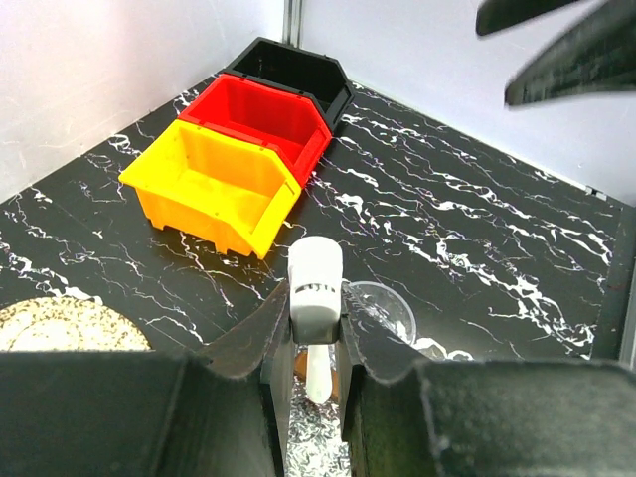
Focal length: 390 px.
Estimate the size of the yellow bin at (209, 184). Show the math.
Actual span ≈ 18.5 cm
Opposite edges: (136, 159), (285, 216)
Apparent span = √((285 − 136)² + (216 − 159)²) = 160 px
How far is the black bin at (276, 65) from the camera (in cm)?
62.4
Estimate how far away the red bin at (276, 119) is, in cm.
54.4
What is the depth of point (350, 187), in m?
0.568
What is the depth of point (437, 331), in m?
0.450
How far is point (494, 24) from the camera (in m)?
0.161
